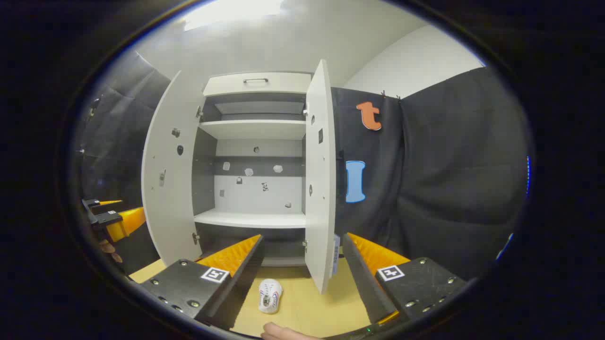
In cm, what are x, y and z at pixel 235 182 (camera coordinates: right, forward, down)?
(-38.6, 79.7, 6.2)

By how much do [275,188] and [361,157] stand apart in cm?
61.7

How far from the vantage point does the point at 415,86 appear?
32.97 inches

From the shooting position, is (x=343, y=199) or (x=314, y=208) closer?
(x=314, y=208)

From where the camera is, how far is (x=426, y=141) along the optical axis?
2.560ft

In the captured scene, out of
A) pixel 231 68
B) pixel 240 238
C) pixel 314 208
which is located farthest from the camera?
pixel 231 68

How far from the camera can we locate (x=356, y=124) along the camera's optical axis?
39.26 inches

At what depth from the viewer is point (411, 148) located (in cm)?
91.3

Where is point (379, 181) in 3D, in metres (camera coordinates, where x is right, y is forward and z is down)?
(0.534, 0.963, 0.061)

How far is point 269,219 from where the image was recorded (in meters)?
0.614

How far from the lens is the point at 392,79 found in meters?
1.104

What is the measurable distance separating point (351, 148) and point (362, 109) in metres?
0.387

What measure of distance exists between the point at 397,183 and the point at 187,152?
128.9 cm

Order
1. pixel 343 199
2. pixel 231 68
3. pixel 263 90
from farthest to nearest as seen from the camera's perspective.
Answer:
1. pixel 231 68
2. pixel 343 199
3. pixel 263 90

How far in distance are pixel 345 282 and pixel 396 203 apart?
762 millimetres

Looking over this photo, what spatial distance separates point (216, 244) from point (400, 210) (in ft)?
4.066

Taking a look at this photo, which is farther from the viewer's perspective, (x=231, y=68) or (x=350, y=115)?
(x=231, y=68)

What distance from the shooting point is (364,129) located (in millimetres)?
1000

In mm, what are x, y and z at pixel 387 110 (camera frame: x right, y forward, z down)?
(683, 999, -580)

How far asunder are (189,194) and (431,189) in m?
1.304

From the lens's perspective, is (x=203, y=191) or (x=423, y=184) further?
(x=423, y=184)

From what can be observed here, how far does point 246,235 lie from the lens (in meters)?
0.751

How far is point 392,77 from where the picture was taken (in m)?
1.097
